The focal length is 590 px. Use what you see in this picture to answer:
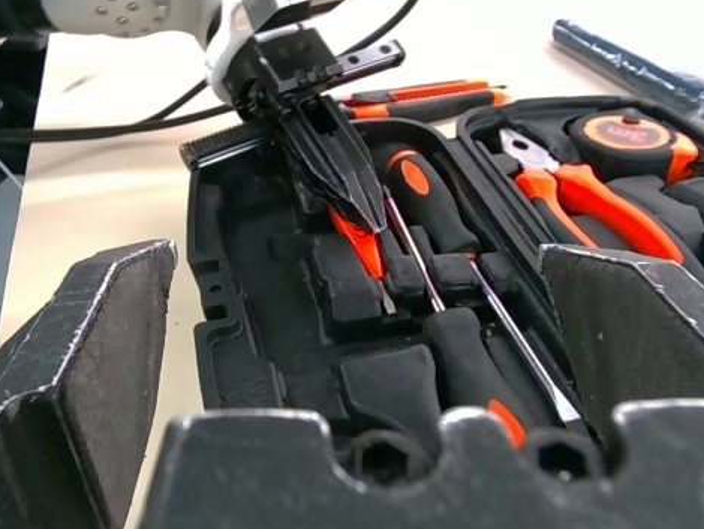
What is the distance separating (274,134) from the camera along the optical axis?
0.29 meters

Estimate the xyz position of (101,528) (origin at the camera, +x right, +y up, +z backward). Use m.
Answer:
(-0.029, -0.030, -0.067)

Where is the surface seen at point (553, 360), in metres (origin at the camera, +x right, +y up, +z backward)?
(0.076, -0.036, -0.228)

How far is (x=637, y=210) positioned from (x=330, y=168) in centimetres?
14.3

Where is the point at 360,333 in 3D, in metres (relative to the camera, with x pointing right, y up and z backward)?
(0.003, -0.027, -0.239)

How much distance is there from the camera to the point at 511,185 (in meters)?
0.29

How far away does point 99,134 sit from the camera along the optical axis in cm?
36.2

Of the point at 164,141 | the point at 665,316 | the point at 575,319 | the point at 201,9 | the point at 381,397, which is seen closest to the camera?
the point at 665,316

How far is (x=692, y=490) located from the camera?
0.147 ft

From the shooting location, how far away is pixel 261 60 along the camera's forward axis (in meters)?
0.26

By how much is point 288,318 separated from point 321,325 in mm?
15

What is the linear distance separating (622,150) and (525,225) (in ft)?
0.30

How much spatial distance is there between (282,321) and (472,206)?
0.357 ft

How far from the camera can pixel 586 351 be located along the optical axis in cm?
9.1

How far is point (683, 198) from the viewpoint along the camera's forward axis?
0.30 m

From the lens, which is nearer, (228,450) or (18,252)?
(228,450)

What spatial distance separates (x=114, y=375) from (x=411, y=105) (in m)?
0.35

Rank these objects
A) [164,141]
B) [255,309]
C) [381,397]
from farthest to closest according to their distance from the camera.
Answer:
[164,141], [255,309], [381,397]

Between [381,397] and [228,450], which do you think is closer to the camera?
[228,450]

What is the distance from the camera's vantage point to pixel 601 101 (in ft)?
1.21

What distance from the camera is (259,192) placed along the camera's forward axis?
1.023ft

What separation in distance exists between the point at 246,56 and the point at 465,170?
12.1cm

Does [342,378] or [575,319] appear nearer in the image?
[575,319]
